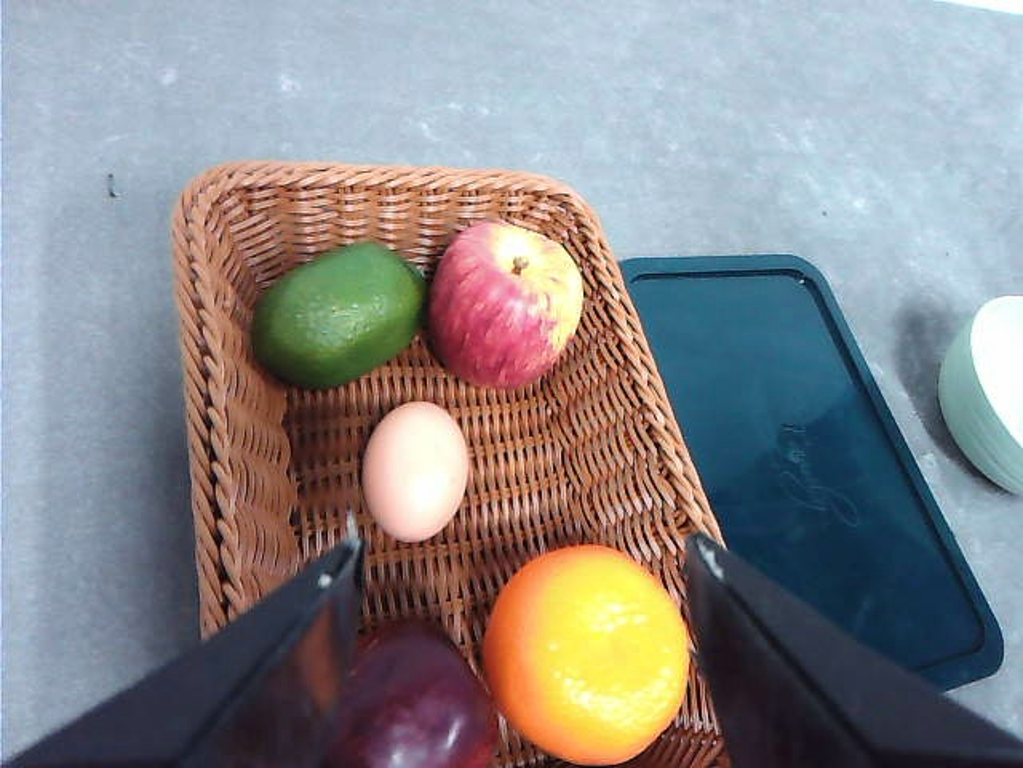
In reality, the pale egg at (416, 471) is 4.4cm wide.
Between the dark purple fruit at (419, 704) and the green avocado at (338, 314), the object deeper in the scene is the green avocado.
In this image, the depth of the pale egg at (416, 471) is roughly 29.4cm.
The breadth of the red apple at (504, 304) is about 6.8cm.
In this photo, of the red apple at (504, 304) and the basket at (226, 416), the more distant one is the red apple.
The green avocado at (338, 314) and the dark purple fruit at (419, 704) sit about 15.5cm from each other.
